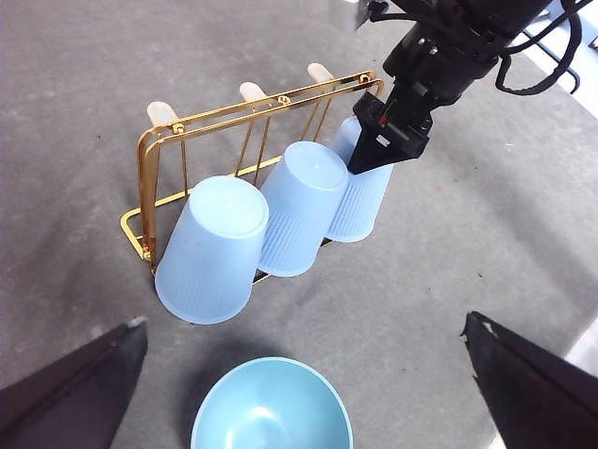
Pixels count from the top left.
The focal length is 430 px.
### Could you work out the distance between the spot at (410,85) and the spot at (163,437)? Measure in metres.
0.337 metres.

### Could you work out the distance between the spot at (477,340) and the spot at (433,427)? Measure in metres.
0.354 metres.

### Could you work out the distance between the spot at (542,84) and the spot at (133,435)? Measure in metres.
0.411 metres.

### Camera-to-spot at (542,84) range? Measure in metres.
0.309 metres.

### Is it the spot at (433,427) or the spot at (410,85) that's closer to the camera?
The spot at (410,85).

### What's the range from the camera to the spot at (163,437)? Measure in metres.
0.349 metres.

### Compute the depth of the spot at (318,402) in camera coordinates. Measure in metres.
0.356 metres.

